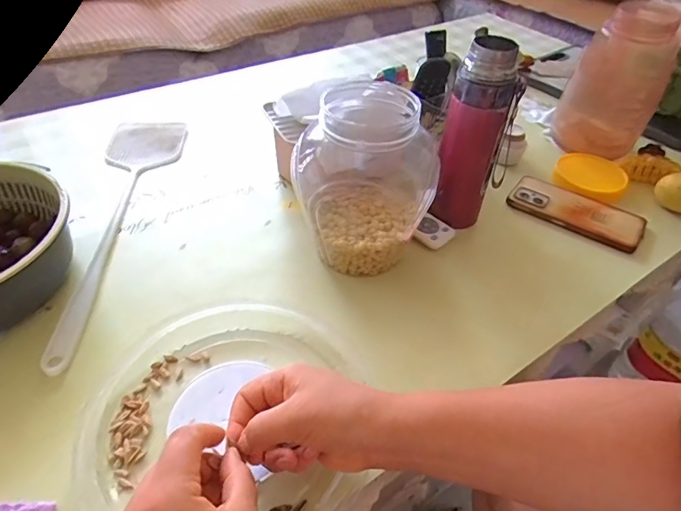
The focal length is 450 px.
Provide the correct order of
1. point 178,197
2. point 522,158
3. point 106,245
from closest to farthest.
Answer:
point 106,245 < point 178,197 < point 522,158

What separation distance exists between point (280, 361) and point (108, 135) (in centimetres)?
50.9

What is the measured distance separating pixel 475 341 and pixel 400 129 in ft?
0.745

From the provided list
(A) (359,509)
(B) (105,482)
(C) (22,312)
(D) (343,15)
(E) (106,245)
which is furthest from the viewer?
(D) (343,15)

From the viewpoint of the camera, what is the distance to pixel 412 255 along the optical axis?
1.743ft

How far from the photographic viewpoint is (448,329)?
1.546ft

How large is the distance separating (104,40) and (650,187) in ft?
3.947

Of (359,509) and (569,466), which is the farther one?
(359,509)

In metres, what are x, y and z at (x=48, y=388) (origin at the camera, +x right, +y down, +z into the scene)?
(-0.262, 0.120, 0.404)

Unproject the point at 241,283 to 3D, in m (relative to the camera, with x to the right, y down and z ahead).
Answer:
(-0.110, 0.031, 0.501)

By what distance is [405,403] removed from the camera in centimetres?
31.0

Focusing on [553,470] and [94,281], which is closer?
[553,470]

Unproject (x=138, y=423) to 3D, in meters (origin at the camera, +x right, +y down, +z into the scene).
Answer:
(-0.168, 0.140, 0.375)

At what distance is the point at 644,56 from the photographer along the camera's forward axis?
25.32 inches

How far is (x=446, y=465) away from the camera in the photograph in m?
0.305

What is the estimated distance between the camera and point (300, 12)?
134.8 cm

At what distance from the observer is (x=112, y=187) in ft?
2.011

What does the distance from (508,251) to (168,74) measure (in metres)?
1.046

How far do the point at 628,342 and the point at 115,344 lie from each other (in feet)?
2.807

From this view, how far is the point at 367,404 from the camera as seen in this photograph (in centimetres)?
30.4

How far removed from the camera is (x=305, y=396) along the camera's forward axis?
0.302 m

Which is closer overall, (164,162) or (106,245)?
(106,245)

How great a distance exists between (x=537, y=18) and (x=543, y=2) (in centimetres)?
59.2
